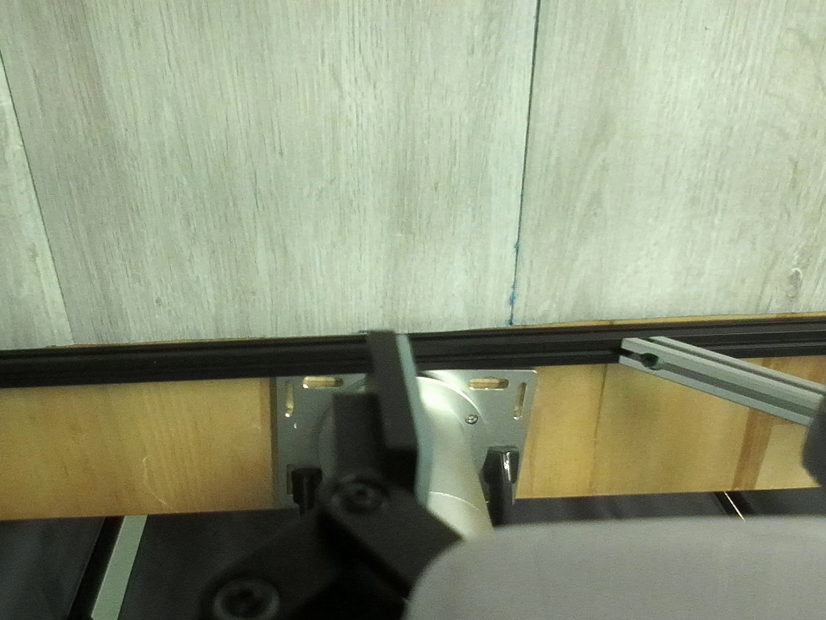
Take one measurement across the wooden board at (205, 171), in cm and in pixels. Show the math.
True size ~ 30.4 cm
Edges: (33, 171), (521, 171)
Size in the image = 521 - 33 = 488 px
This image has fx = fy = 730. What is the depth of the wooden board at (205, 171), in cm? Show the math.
Depth = focal length * true size / size in the image = 730 * 30.4 / 488 = 45.5 cm
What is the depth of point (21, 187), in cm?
46.1
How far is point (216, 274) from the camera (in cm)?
48.9
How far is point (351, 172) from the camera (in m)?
0.45
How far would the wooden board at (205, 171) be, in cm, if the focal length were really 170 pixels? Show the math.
Depth = focal length * true size / size in the image = 170 * 30.4 / 488 = 10.6 cm
